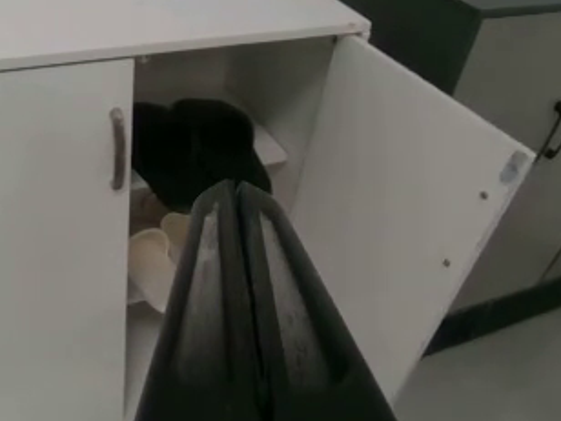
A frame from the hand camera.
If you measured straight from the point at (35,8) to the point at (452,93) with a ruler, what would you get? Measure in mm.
436
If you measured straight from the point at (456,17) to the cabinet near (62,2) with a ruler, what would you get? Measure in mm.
394
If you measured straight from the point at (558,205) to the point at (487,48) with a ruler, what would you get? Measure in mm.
393
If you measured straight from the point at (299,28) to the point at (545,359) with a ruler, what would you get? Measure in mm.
915
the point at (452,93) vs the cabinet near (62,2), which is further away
point at (452,93)
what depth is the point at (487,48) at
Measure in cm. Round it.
66
